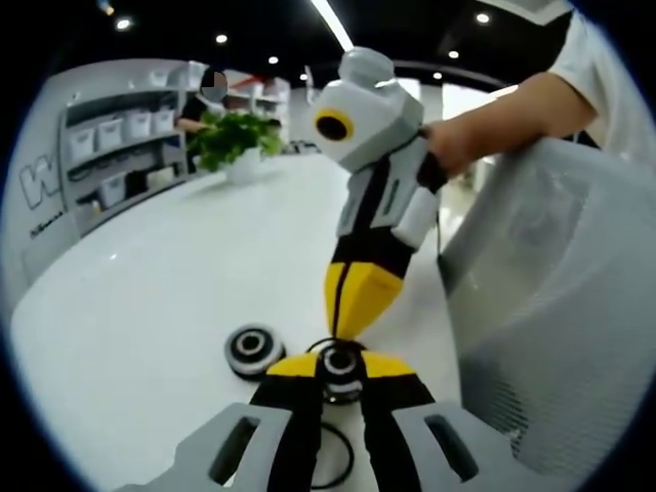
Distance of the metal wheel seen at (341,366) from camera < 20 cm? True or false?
True.
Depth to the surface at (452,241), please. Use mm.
Approx. 246 mm.
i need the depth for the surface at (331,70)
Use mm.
Approx. 3747 mm.
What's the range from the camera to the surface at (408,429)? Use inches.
Approx. 1.8 in.
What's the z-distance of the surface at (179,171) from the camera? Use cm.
Approx. 216.3 cm.
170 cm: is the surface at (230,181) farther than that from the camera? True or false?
False.
